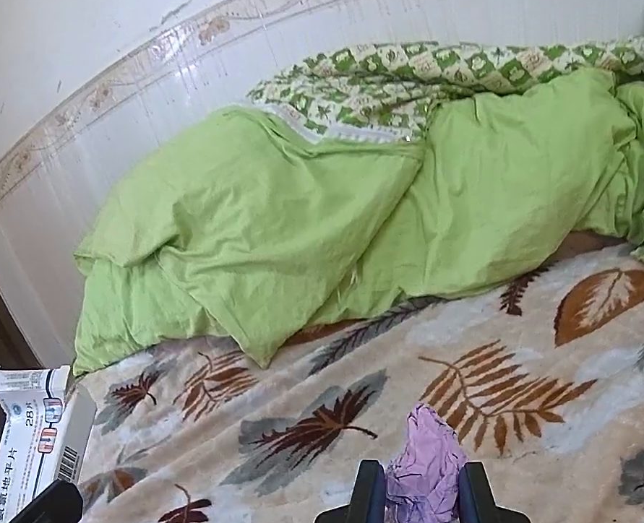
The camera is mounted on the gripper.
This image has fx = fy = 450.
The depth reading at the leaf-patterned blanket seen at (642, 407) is 248mm.
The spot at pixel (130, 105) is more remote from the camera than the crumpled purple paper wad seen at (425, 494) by 787mm.
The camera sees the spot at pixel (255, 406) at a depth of 467mm.
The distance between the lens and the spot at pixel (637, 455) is 226mm.
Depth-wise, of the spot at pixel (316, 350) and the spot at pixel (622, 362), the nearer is the spot at pixel (622, 362).
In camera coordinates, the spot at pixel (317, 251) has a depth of 545mm.
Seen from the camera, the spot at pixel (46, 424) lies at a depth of 162mm.
